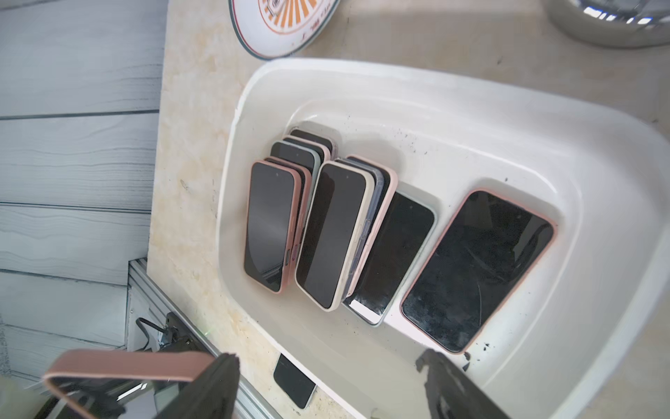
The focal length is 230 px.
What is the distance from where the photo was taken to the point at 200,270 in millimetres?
470

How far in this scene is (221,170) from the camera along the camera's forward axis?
41.7cm

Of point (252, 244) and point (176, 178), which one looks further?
point (176, 178)

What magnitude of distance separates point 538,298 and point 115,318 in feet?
2.98

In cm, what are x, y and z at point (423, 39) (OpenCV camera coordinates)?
(9.2, -16.7, 23.4)

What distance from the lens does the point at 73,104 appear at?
47.7 cm

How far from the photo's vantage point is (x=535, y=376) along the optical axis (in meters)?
0.19

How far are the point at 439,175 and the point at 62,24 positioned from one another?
77.1 centimetres

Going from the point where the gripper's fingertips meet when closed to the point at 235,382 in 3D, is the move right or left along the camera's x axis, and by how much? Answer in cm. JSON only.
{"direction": "left", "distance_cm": 3.7}

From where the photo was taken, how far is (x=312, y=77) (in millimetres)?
246

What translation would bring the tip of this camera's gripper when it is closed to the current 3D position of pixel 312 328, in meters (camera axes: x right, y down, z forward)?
(-0.022, 0.071, 0.184)

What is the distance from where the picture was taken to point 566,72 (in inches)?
7.30

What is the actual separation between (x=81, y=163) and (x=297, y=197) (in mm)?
518

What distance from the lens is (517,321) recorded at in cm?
21.8

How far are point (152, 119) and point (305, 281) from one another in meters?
0.51

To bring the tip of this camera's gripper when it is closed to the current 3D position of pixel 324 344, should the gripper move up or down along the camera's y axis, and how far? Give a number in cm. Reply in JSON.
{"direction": "down", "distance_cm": 8.2}

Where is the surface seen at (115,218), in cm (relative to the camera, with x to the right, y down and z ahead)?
(-49.3, 0.0, 53.5)

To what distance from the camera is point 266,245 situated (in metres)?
0.29

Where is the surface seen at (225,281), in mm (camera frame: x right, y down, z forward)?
(-137, 76, 306)

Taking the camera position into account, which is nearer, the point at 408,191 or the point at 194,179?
the point at 408,191

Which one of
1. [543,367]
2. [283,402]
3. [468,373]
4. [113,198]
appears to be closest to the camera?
[543,367]

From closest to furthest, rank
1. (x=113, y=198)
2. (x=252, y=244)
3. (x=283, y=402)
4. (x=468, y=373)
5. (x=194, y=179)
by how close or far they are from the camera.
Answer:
(x=468, y=373), (x=252, y=244), (x=283, y=402), (x=194, y=179), (x=113, y=198)

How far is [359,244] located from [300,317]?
4.67 inches

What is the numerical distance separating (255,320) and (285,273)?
5.9 cm

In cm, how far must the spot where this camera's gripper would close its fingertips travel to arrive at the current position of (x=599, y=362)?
17.4

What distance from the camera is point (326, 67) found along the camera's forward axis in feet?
0.68

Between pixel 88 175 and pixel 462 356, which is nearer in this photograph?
pixel 462 356
